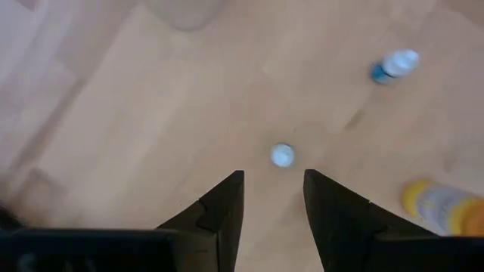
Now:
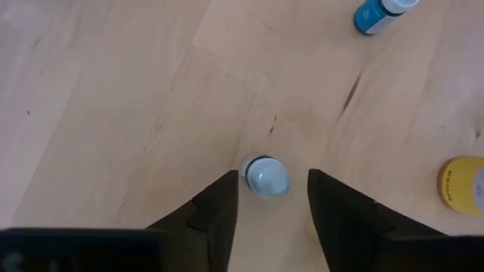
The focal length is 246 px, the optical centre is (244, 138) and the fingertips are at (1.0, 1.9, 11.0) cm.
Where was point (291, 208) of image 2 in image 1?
[294, 178]
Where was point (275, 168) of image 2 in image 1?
[288, 152]
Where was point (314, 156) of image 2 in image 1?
[319, 151]
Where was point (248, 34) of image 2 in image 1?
[297, 70]
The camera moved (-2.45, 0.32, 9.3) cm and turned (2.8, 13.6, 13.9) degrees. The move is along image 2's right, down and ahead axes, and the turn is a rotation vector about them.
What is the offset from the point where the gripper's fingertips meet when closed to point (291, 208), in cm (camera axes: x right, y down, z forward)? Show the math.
In image 1: (294, 178)
Lens distortion: small
Corrected for the turn = (294, 178) rotated by (-2.8, -13.6, -13.9) degrees = (245, 183)
Shift in x = 245 - 291 = -46 px
Pixels from centre = 245 - 244 = 1 px
Depth = (focal length * move right - pixels from centre * move ahead) / shift = (246 * (-2.45) - 1 * 9.3) / (-46) = (-602.7 - 9.3) / (-46) = -612 / (-46) = 13.3 cm
Right of the camera = (x - centre x) * depth / focal length = (291 - 244) * 13.3 / 246 = 2.5 cm
Down from the camera = (y - centre y) * depth / focal length = (208 - 138) * 13.3 / 246 = 3.8 cm
Offset = (right, down, depth) - fingertips = (2.5, 3.8, 13.3) - (1.0, 1.9, 11.0) = (1.5, 1.9, 2.3) cm
Is that point where the fingertips would close? no
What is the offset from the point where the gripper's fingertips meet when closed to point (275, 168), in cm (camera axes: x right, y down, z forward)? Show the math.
In image 1: (288, 152)
Lens distortion: small
Corrected for the turn = (288, 152) rotated by (-2.8, -13.6, -13.9) degrees = (233, 160)
Shift in x = 233 - 275 = -42 px
Pixels from centre = 233 - 244 = -11 px
Depth = (focal length * move right - pixels from centre * move ahead) / shift = (246 * (-2.45) - (-11) * 9.3) / (-42) = (-602.7 - (-102.3)) / (-42) = -500.4 / (-42) = 11.9 cm
Right of the camera = (x - centre x) * depth / focal length = (275 - 244) * 11.9 / 246 = 1.5 cm
Down from the camera = (y - centre y) * depth / focal length = (168 - 138) * 11.9 / 246 = 1.5 cm
Offset = (right, down, depth) - fingertips = (1.5, 1.5, 11.9) - (1.0, 1.9, 11.0) = (0.5, -0.4, 0.9) cm
Is that point where the fingertips would close? maybe
